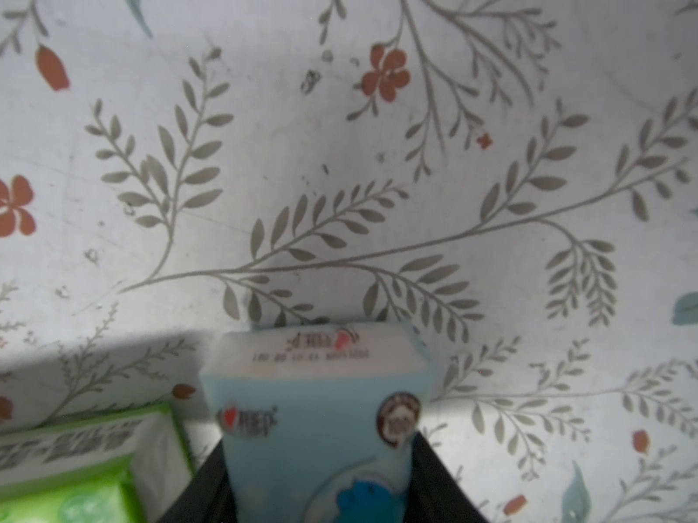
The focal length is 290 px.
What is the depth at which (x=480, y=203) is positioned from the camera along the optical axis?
0.093 meters

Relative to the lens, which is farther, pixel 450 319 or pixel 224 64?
pixel 450 319

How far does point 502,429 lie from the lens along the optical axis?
11.3 cm

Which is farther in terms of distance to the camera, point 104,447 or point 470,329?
point 470,329

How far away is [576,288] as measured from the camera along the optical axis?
104 mm

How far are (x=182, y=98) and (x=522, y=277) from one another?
11.3 cm

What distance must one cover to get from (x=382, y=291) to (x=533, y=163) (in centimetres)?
5.8

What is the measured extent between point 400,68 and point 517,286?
0.240 ft

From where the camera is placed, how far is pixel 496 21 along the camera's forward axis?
8.2 cm

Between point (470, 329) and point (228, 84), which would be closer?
point (228, 84)

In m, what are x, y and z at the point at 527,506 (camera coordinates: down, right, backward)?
(0.091, 0.070, -0.124)

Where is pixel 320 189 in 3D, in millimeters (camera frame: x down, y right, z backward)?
(-20, -9, -85)

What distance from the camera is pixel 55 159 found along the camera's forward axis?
0.237 ft

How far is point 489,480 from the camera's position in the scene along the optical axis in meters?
0.118

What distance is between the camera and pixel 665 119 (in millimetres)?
95

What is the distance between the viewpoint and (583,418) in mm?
117

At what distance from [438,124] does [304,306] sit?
0.064 meters

